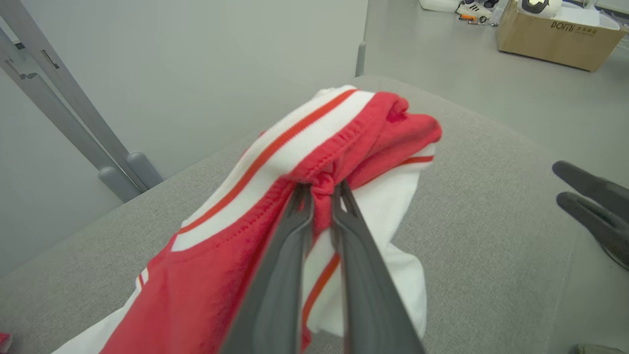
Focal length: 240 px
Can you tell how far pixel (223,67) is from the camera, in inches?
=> 25.5 in.
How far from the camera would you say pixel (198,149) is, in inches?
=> 28.4 in.
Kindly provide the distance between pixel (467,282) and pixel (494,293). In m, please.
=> 0.032 m.
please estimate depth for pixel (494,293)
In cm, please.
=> 27.0 cm.
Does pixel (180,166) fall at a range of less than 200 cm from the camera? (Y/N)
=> Y.
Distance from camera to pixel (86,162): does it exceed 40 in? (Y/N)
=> N.
